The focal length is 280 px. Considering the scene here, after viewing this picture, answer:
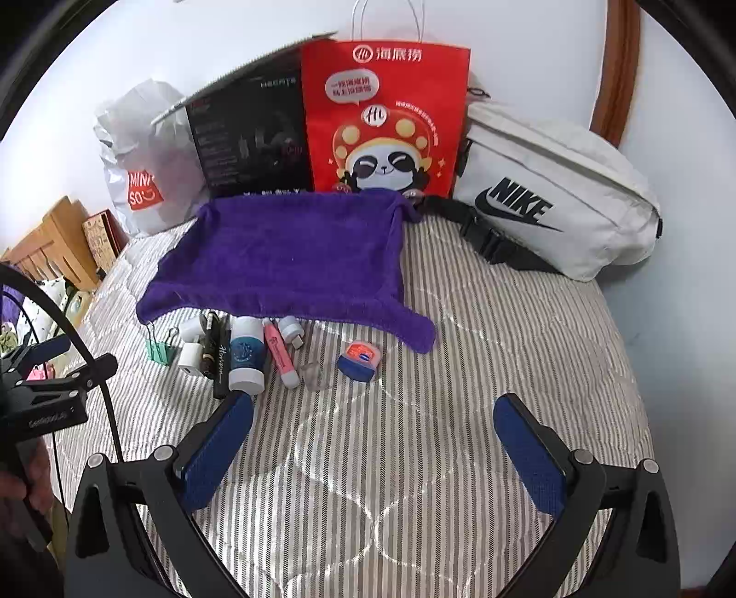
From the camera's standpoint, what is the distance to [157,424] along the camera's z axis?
0.738ft

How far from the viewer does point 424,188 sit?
1.389ft

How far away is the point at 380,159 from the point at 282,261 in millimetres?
210

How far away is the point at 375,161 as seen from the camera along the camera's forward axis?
38.4cm

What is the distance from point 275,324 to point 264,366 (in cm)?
5.3

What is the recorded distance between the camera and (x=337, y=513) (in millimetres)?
191

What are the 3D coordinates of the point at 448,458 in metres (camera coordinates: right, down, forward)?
(0.066, 0.129, 0.220)

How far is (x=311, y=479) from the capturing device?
0.683 ft

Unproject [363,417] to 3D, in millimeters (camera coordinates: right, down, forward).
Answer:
(-10, 96, 245)

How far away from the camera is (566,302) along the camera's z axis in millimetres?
327

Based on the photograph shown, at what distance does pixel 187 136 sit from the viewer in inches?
13.74

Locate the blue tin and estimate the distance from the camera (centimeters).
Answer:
[359,360], 26.0 centimeters

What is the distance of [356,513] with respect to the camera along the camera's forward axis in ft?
0.63

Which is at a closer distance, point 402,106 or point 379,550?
point 379,550

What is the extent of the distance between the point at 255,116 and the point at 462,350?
444 millimetres

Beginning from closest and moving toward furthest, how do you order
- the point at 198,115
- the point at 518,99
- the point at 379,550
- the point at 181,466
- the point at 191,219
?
the point at 181,466, the point at 379,550, the point at 198,115, the point at 518,99, the point at 191,219

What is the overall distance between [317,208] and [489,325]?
0.985 feet

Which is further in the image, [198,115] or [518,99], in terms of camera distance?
[518,99]
